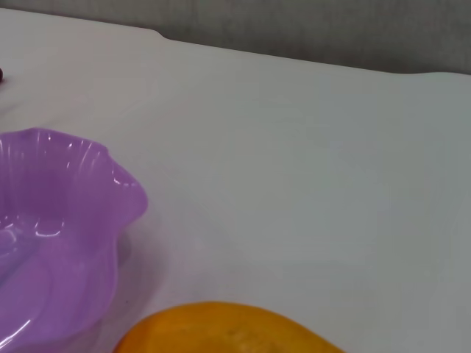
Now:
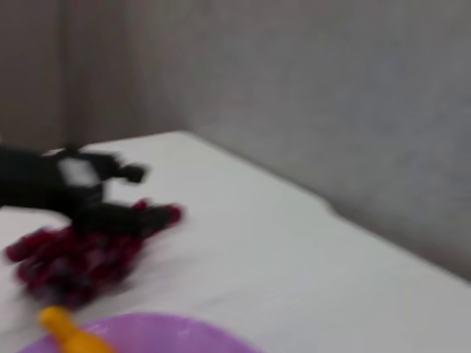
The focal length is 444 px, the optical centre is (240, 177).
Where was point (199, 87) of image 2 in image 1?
out of view
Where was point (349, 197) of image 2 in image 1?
[174, 20]
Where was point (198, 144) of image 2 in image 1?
[7, 15]
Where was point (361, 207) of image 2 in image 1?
[188, 26]
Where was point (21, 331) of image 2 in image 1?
out of view
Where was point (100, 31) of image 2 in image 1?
out of view
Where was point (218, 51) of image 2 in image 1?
out of view
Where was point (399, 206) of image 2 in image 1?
[219, 12]
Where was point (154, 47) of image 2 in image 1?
out of view
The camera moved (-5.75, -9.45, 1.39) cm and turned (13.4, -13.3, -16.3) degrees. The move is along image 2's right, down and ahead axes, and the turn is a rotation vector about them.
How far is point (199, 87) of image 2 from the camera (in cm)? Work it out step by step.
Same point in image 1: out of view, so can't triangulate
Estimated depth ≈ 86.9 cm
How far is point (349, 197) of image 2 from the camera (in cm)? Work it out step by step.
Same point in image 1: (174, 20)
Lens distortion: small
With the camera's turn undone = (174, 20) rotated by (-13.4, 13.3, 16.3) degrees = (308, 132)
Disparity in y = 132 − 197 = -65 px
Pixels from centre = 132 − 177 = -45 px
Depth = (focal length × move down − pixels from centre × move ahead) ÷ disparity = (444 × (-9.45) − (-45) × 1.39) ÷ (-65) = (-4195.8 − (-62.55)) ÷ (-65) = -4133.25 ÷ (-65) = 63.6 cm
